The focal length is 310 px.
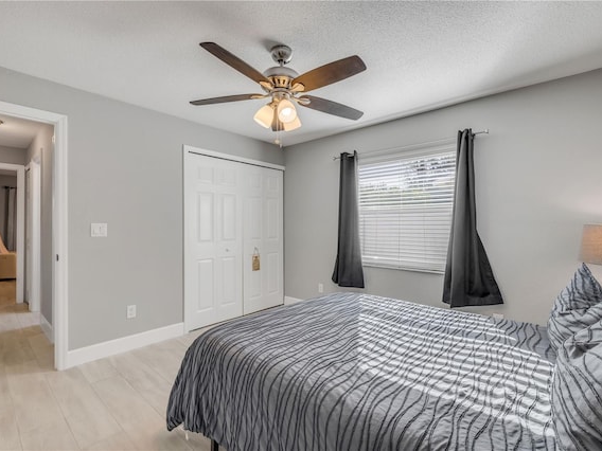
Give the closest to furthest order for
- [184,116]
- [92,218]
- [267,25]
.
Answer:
[267,25] < [92,218] < [184,116]

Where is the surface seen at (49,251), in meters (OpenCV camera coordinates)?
(-2.66, 0.28, 3.40)

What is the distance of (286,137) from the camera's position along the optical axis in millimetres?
4161

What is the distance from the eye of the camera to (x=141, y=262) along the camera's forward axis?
10.5 ft

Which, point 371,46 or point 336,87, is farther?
point 336,87

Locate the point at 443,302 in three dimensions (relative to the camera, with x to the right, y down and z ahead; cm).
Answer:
(140, 75, 300)

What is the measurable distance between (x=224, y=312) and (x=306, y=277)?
1186 mm

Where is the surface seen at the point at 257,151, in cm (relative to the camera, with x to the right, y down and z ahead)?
(-59, -101, 428)

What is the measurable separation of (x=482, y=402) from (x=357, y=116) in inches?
77.4

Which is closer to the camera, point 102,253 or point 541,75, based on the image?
point 541,75

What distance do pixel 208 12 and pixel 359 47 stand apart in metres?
0.97

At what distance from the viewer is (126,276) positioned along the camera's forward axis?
3.09m

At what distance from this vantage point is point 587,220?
2.33 meters

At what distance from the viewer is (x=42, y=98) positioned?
262cm

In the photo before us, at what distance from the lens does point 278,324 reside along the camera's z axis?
1.83 meters

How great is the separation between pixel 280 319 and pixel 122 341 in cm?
200

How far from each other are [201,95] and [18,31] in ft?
3.99

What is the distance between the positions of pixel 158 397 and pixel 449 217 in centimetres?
294

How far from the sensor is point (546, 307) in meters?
2.52

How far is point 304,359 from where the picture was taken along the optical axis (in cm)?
137

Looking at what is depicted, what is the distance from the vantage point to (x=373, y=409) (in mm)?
1036

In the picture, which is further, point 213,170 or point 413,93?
point 213,170

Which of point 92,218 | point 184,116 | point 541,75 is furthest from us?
point 184,116
